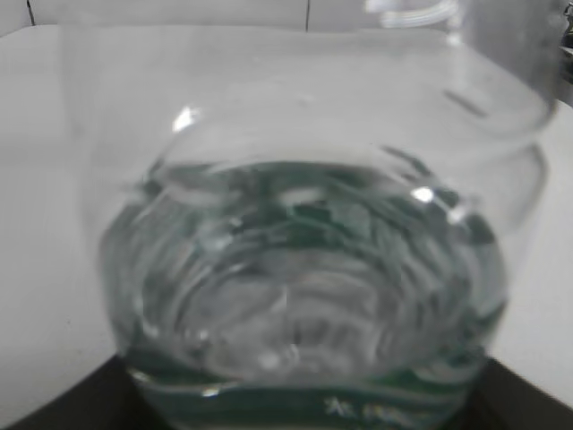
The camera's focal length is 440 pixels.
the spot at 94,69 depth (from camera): 19 inches.
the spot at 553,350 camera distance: 6 inches.
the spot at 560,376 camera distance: 6 inches.
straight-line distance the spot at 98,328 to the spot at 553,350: 7 inches.
